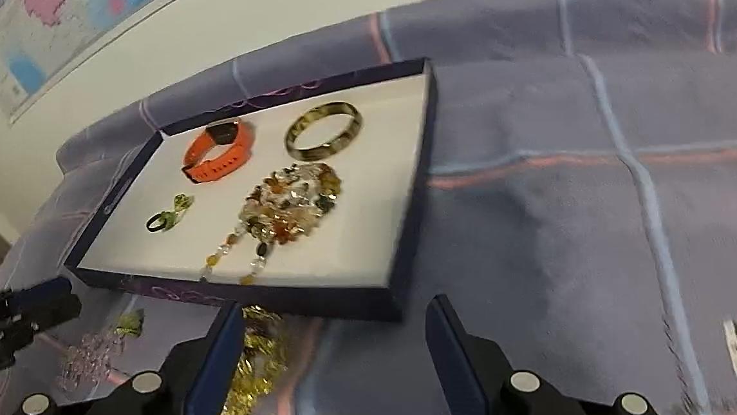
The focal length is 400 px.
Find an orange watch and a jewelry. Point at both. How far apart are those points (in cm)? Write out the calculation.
Orange watch: pixel (227, 133), depth ≈ 35.0 cm
Jewelry: pixel (284, 209), depth ≈ 24.3 cm
Gap across the image ≈ 9.6 cm
Depth gap = 35.0 - 24.3 = 10.7 cm
Total distance = sqrt(gap across the image^2 + depth gap^2) = sqrt(9.6^2 + 10.7^2) = 14.4 cm
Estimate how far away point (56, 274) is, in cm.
35.5
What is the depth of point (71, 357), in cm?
25.4
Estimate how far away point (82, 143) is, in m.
0.577
